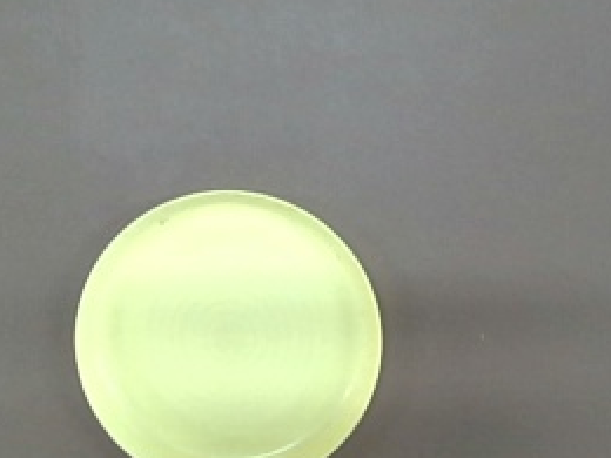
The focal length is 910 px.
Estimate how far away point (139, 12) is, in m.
0.55
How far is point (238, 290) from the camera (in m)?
0.56
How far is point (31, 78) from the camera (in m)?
0.55
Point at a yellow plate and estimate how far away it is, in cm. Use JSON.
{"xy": [226, 337], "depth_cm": 56.3}
